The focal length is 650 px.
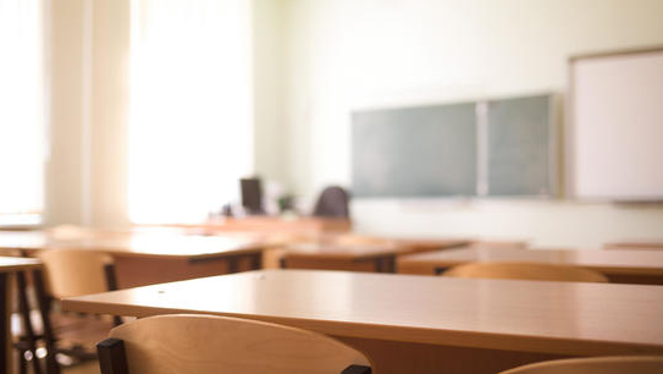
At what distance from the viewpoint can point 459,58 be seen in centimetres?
655

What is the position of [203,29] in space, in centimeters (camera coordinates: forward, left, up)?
(683, 136, 166)

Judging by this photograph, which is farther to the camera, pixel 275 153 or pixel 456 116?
pixel 275 153

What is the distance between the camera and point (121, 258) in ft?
10.9

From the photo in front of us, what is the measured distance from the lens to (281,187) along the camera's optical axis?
729 centimetres

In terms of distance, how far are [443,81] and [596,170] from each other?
5.75ft

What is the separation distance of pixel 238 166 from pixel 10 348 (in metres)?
5.30

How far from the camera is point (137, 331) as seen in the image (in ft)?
3.08

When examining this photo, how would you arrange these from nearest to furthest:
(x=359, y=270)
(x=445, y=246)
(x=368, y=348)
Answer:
1. (x=368, y=348)
2. (x=359, y=270)
3. (x=445, y=246)

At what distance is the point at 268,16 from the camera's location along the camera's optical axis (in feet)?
25.2

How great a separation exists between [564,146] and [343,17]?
2.89m

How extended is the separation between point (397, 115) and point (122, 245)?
14.1ft

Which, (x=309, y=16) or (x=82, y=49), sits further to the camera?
(x=309, y=16)

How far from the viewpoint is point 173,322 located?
2.96 ft

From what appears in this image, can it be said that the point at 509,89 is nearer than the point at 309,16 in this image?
Yes

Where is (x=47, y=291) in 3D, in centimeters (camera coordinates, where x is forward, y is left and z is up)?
(260, 115, -42)

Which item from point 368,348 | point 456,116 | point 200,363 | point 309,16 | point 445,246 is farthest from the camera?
point 309,16

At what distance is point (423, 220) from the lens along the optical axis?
672 centimetres

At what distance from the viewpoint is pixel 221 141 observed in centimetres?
698

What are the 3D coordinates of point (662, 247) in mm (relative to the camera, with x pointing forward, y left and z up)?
(3153, -1603, -293)

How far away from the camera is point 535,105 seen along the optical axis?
19.7ft

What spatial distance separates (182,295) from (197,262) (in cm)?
137

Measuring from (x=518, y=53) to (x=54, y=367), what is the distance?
5085 millimetres
